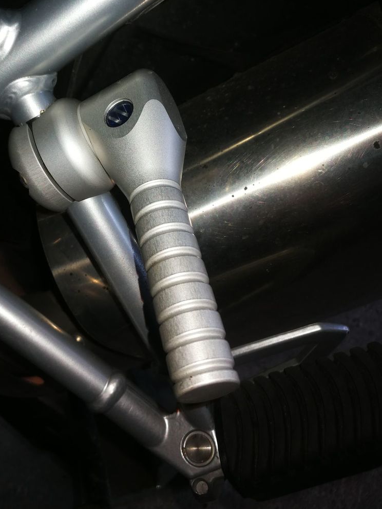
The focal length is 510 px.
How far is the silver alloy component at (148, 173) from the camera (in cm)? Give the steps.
Endpoints: (61, 99), (237, 386)
Physical size ~ 14.9 cm
Size in pixels = sqrt((237 - 61)**2 + (386 - 99)**2) = 337 px
Distance from the camera = focal length * physical size / size in pixels = 510 * 14.9 / 337 = 22.5 cm
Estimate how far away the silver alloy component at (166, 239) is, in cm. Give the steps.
Endpoints: (116, 83), (223, 396)
Physical size ~ 14.4 cm
Size in pixels = sqrt((223 - 116)**2 + (396 - 83)**2) = 331 px
Distance from the camera = focal length * physical size / size in pixels = 510 * 14.4 / 331 = 22.2 cm
